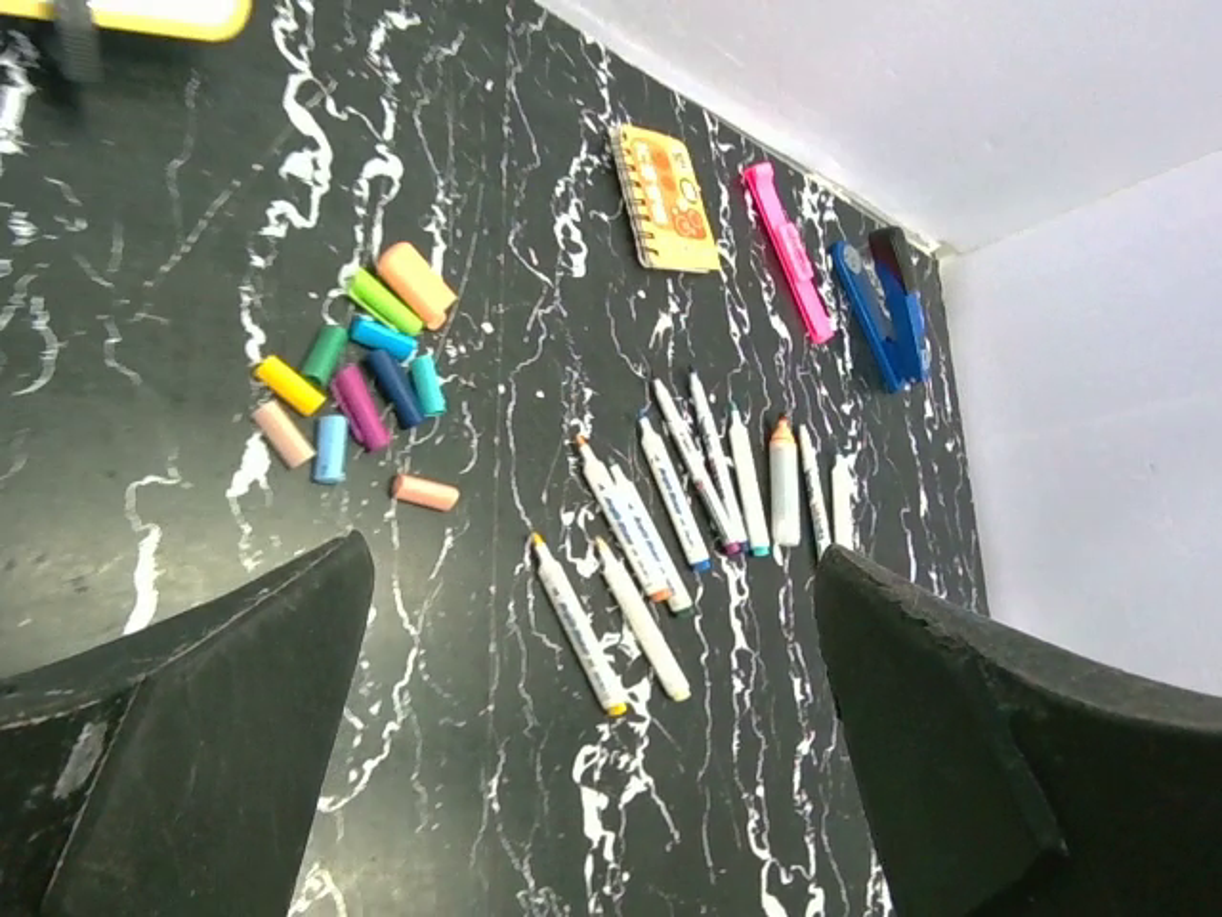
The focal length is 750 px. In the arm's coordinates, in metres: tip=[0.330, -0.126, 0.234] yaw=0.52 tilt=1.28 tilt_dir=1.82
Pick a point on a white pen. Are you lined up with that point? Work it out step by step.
White pen: pixel (617, 577)
Where the gripper would land if it went straight down: (247, 629)
Offset right in the picture ≈ 0.198 m
Offset up in the picture ≈ 0.041 m
Picture right, in the arm's axes = (cos(yaw), sin(yaw)) = (cos(0.52), sin(0.52)) = (0.868, 0.497)
Picture up, in the arm's axes = (-sin(yaw), cos(yaw)) = (-0.497, 0.868)
Move = offset right × picture right + offset up × picture up = 0.198 × (0.868, 0.497) + 0.041 × (-0.497, 0.868) = (0.151, 0.134) m
Goal = tip + move = (0.330, -0.126) + (0.151, 0.134) = (0.481, 0.008) m
Distance to move = √(0.151² + 0.134²) = 0.202 m
Lined up (within 0.02 m)? 0.202 ≥ 0.02, so no
